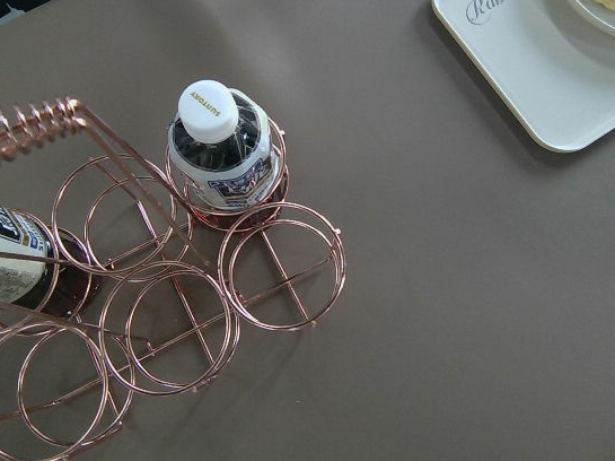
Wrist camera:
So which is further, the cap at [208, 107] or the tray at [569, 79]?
The tray
